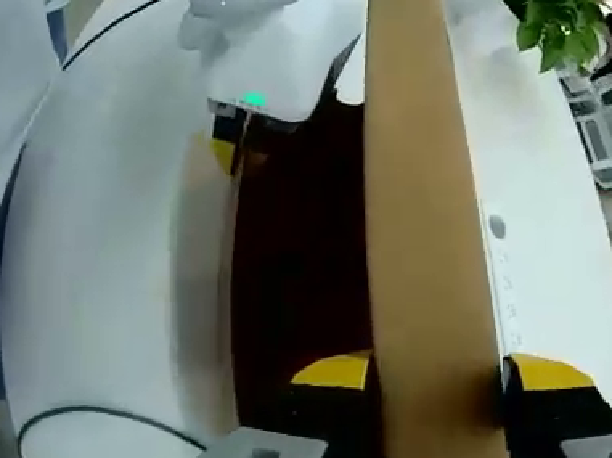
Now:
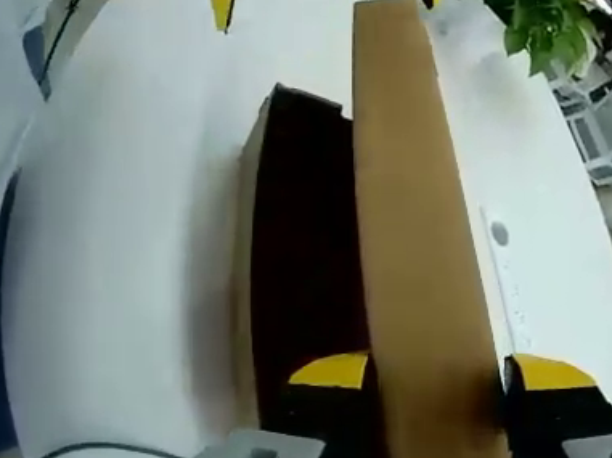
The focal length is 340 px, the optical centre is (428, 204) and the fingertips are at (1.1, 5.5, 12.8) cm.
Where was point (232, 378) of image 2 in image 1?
[216, 357]
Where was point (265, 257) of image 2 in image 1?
[254, 241]
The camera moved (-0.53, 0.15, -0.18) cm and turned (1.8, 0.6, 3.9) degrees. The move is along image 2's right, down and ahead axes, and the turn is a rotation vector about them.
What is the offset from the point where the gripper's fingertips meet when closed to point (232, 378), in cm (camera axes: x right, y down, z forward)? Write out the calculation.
In image 1: (216, 357)
Lens distortion: too large to triangulate
Estimated depth: about 20.0 cm
Right of the camera: about -14.9 cm
Down from the camera: about 13.2 cm
From the fingertips = (right, down, depth) - fingertips = (-14.9, 13.2, 20.0) - (1.1, 5.5, 12.8) = (-16.0, 7.7, 7.2) cm
Is that point where the fingertips would close? no
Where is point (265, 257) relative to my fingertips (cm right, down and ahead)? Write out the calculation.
In image 1: (254, 241)
Lens distortion: too large to triangulate
Estimated depth: about 17.9 cm
Right of the camera: about -9.5 cm
Down from the camera: about 3.1 cm
From the fingertips = (right, down, depth) - fingertips = (-9.5, 3.1, 17.9) - (1.1, 5.5, 12.8) = (-10.6, -2.4, 5.1) cm
Is that point where the fingertips would close? no
